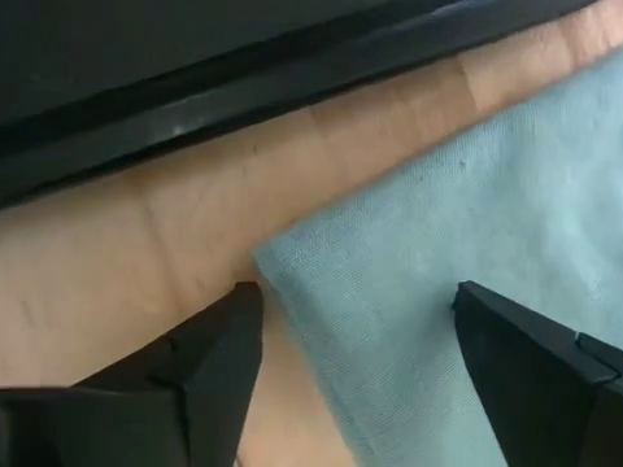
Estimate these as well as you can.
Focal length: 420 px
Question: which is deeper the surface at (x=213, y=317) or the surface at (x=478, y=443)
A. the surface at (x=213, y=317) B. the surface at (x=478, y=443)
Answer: B.

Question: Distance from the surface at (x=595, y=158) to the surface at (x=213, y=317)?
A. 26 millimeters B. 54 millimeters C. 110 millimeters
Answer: C.

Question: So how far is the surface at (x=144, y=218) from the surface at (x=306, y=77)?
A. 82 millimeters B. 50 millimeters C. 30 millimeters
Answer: B.

